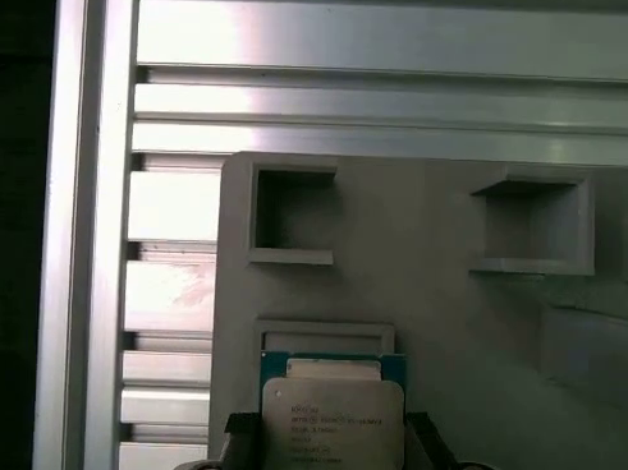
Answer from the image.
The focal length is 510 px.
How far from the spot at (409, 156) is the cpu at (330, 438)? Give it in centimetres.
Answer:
13.1
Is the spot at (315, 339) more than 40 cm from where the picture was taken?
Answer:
No.
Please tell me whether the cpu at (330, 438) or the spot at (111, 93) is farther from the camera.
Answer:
spot at (111, 93)
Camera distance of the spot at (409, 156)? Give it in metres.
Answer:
0.230
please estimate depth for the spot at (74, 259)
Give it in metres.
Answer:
0.221
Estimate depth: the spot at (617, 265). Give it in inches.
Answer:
8.8
